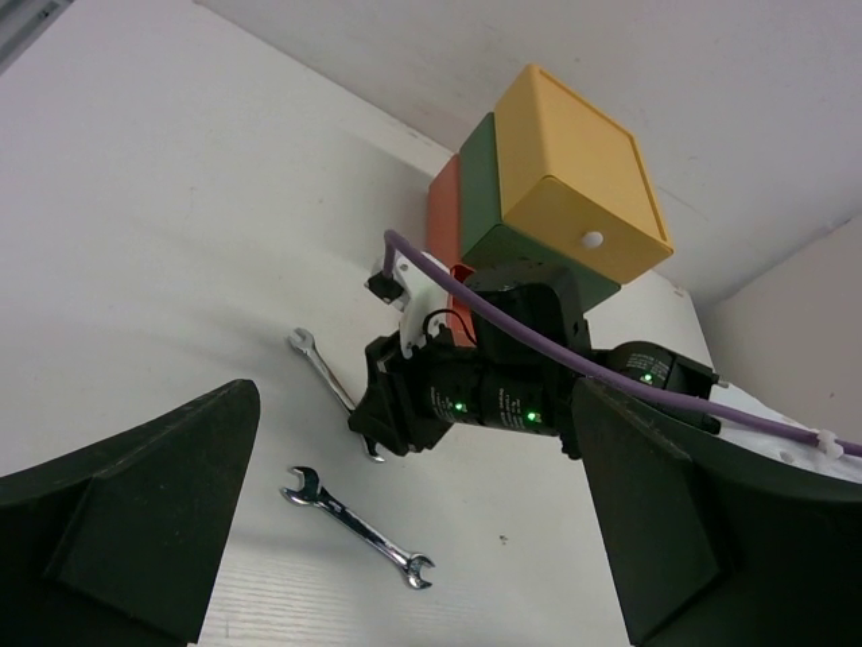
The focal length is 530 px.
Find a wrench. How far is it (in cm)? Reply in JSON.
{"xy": [310, 495], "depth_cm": 43.1}
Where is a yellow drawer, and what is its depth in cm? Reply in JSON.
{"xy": [575, 189], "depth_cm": 49.4}
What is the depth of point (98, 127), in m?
0.499
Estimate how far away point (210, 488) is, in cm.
11.9
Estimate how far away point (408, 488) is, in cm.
49.0
